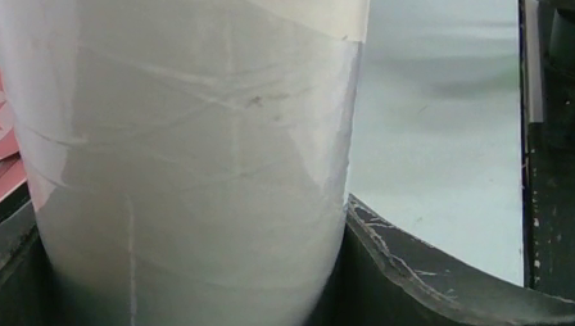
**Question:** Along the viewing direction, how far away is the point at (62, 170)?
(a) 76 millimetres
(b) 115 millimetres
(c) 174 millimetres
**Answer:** a

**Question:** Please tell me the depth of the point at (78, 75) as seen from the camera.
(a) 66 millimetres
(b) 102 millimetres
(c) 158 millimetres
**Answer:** a

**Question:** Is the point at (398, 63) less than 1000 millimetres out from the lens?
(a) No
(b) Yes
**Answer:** b

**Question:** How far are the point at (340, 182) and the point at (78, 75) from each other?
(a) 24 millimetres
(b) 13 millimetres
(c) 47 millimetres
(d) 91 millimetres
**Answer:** c

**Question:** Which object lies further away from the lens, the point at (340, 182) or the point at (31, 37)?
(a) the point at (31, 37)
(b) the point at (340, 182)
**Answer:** b

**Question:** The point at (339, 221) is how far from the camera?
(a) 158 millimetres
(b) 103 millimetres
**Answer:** b

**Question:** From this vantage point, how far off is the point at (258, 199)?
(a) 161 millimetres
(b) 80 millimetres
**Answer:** b

